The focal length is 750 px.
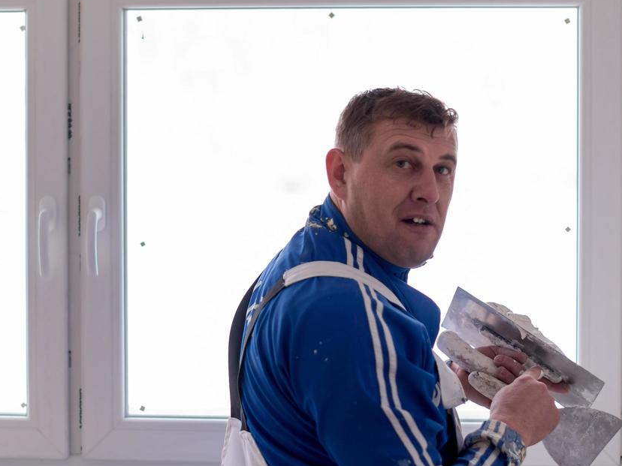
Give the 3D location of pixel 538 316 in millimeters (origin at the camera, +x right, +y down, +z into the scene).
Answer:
(496, 182, 1672)

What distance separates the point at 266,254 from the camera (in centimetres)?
169

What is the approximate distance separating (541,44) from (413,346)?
968 millimetres

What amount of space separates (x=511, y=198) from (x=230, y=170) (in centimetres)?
62

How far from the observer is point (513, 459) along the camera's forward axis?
3.14 feet

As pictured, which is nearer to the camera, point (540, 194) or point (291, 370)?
point (291, 370)

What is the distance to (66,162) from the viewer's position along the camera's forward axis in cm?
164

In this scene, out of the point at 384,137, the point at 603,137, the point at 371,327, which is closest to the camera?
the point at 371,327

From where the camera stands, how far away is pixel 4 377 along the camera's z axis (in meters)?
1.70

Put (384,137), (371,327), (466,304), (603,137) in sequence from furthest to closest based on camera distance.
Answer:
(603,137)
(466,304)
(384,137)
(371,327)

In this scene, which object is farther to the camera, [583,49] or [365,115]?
[583,49]

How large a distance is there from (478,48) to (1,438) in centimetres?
137

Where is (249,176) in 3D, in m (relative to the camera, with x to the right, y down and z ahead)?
(-0.14, -0.13, 1.68)

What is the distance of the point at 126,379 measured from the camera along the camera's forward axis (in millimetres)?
1682

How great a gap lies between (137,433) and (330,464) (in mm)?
804

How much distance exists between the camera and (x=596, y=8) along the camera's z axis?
5.30 feet

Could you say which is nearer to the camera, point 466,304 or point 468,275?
point 466,304

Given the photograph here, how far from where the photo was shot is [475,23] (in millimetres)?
1644

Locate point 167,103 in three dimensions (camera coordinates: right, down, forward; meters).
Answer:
(-0.32, -0.29, 1.67)

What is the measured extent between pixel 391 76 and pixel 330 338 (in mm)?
902

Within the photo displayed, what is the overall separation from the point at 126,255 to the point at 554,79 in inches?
40.0

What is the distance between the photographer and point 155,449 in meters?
1.65

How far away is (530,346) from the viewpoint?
1.23 metres
